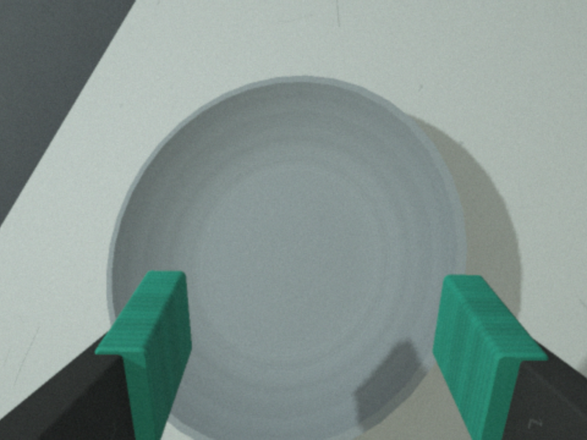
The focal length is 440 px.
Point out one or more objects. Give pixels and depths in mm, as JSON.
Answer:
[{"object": "bowl", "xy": [295, 257], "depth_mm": 189}]

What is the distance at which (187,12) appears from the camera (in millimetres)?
259

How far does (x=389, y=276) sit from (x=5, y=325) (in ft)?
0.696

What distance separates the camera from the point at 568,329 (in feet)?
0.498

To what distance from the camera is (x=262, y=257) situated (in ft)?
0.639

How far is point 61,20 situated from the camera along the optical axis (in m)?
0.568

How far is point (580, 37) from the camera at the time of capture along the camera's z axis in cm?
17.7

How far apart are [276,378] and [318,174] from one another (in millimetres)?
88

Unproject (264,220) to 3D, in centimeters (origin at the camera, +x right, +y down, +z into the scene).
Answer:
(-1.3, 0.0, 19.9)

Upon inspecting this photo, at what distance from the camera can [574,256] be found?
6.19 inches

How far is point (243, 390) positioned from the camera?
0.174 m

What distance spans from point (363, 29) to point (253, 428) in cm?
18.3

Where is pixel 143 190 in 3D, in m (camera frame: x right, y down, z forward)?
(-0.069, -0.014, 0.202)

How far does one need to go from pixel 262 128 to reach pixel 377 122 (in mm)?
55

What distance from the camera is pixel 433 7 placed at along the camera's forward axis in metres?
0.204
